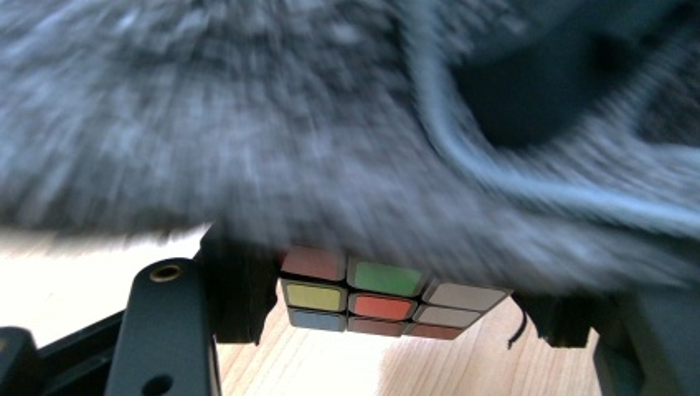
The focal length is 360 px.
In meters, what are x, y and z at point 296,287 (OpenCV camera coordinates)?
(-0.015, 0.026, 0.102)

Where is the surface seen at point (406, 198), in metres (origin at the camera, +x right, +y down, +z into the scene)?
(0.010, 0.000, 0.062)

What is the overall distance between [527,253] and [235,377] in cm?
17.4

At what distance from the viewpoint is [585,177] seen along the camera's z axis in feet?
0.204

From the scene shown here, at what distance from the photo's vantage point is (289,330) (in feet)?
0.647

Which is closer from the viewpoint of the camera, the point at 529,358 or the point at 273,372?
the point at 529,358

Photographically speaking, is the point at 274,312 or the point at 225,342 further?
the point at 274,312

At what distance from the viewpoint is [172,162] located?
64 mm

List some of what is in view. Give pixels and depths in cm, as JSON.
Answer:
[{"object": "multicoloured plastic puzzle cube", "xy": [383, 297], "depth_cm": 9.9}]

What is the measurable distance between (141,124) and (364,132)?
4.0 centimetres

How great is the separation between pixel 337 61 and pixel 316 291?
65mm

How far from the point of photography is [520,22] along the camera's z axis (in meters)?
0.054

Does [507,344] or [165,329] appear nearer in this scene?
[165,329]

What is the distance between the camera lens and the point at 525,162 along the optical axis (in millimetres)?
62

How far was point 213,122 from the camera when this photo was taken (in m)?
0.064

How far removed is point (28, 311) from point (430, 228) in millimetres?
316

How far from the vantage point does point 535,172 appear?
0.203ft

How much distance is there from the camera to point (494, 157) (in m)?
0.061
